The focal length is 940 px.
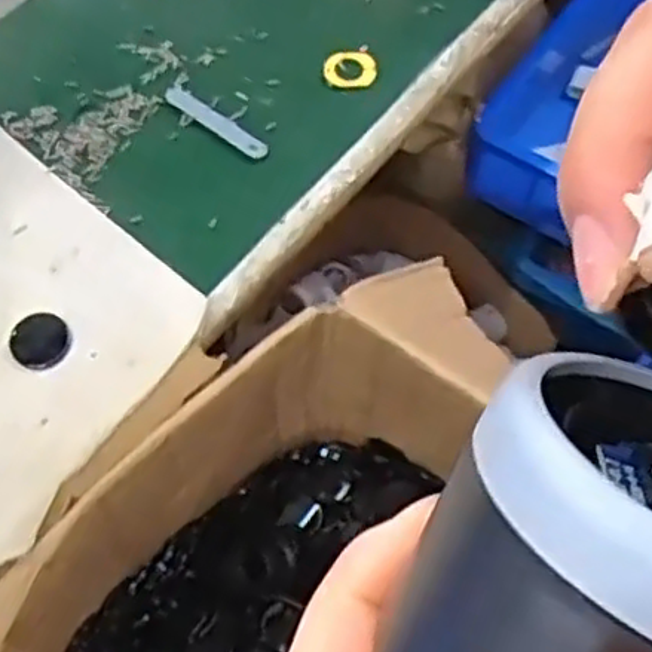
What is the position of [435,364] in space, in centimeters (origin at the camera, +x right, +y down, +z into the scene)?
(7.3, 2.5, 62.6)

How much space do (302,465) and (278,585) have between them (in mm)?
105

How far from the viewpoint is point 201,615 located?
75.8cm

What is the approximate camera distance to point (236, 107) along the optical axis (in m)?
0.703

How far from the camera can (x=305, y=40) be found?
72.4 centimetres

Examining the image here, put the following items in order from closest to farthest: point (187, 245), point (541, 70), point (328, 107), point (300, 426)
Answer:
1. point (187, 245)
2. point (328, 107)
3. point (300, 426)
4. point (541, 70)

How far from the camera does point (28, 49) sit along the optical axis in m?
0.724

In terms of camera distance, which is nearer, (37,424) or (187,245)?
(37,424)

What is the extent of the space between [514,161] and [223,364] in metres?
0.577

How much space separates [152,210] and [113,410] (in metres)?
0.155

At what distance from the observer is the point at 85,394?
58.1 centimetres

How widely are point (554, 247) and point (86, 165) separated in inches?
26.21

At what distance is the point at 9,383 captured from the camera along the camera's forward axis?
0.581m

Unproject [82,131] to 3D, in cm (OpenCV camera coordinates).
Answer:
(-18.1, -14.5, 68.7)

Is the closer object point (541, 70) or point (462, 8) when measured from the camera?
point (462, 8)

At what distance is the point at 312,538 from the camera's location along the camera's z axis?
79.0 centimetres

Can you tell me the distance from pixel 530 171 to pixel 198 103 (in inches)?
19.75

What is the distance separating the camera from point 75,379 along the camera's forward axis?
58.5 centimetres

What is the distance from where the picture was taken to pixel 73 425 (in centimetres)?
57.1

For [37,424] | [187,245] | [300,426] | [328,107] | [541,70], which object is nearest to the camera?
[37,424]

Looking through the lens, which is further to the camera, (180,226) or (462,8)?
(462,8)

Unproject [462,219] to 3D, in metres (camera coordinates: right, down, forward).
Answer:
(0.171, -0.134, 1.179)

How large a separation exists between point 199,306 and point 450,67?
0.969ft
